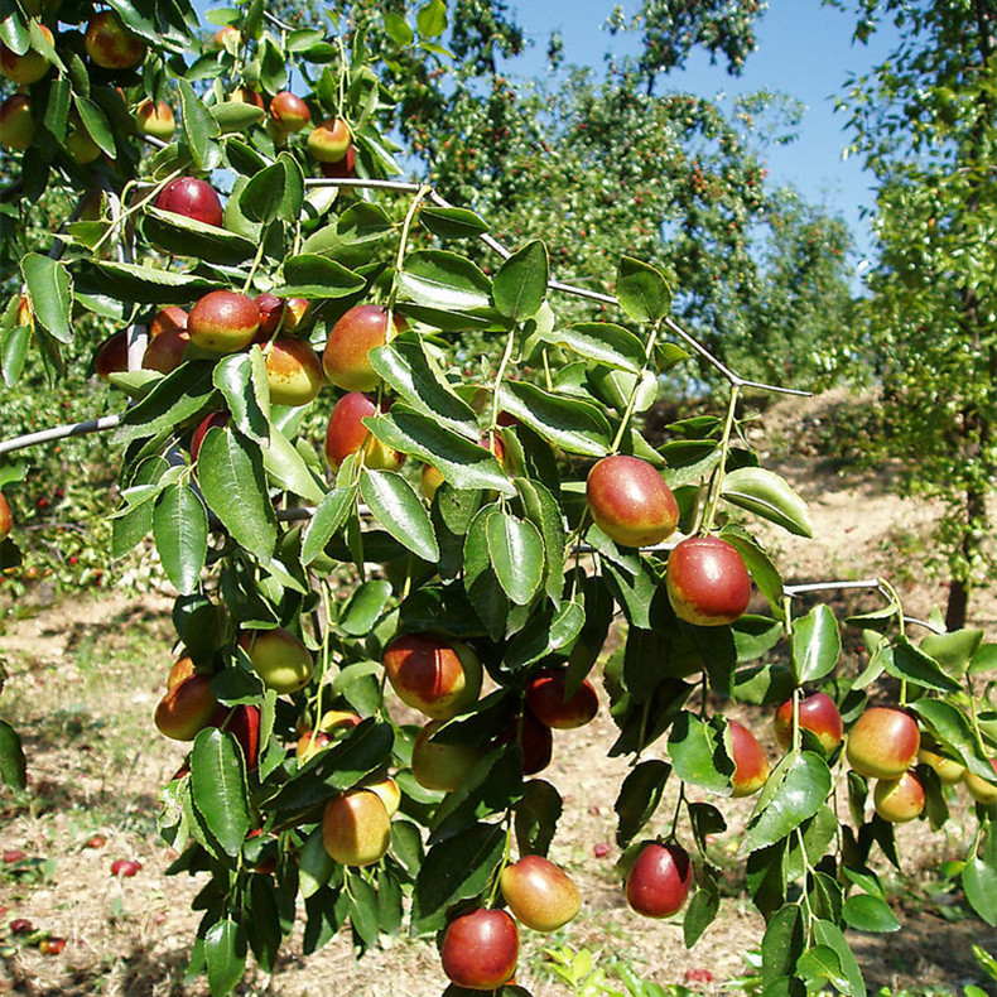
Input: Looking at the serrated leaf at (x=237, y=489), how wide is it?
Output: 0.8 inches
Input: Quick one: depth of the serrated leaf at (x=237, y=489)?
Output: 17.5 inches
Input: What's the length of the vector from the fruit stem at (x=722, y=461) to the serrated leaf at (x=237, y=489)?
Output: 6.1 inches
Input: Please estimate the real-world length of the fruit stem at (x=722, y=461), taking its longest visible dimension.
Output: 1.9 inches
